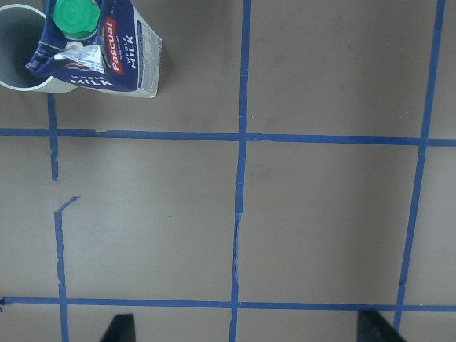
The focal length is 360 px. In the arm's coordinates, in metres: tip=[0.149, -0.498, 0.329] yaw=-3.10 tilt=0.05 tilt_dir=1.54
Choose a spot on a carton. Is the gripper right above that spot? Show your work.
Carton: pixel (106, 51)
Spot straight below the gripper: (227, 196)
Gap right in the image ~ -0.094 m
Gap up in the image ~ 0.146 m
Image right, in the arm's axes = (cos(yaw), sin(yaw)) = (cos(-3.10), sin(-3.10)) = (-0.999, -0.042)
Image up, in the arm's axes = (-sin(yaw), cos(yaw)) = (0.042, -0.999)
Move = gap right * image right + gap up * image up = -0.094 * (-0.999, -0.042) + 0.146 * (0.042, -0.999) = (0.100, -0.142) m
Goal = tip + move = (0.149, -0.498) + (0.100, -0.142) = (0.249, -0.640) m
Length of the move = sqrt(0.100**2 + (-0.142)**2) = 0.174 m
Lined up (within 0.02 m)? 0.174 >= 0.02, so no
